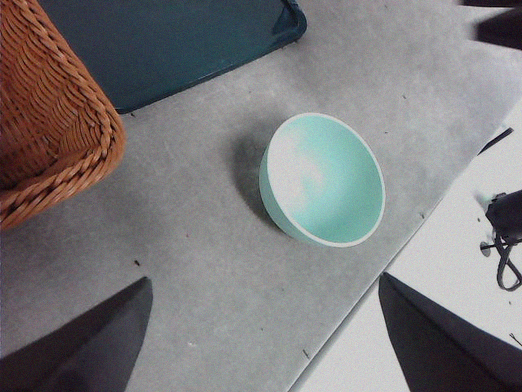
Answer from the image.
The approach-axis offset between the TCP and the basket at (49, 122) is 15.2 cm.
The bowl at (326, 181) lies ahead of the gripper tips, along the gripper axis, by 25.4 cm.
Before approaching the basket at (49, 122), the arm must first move 15.1 cm to the left and 2.9 cm up.
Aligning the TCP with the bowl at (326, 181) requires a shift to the right.
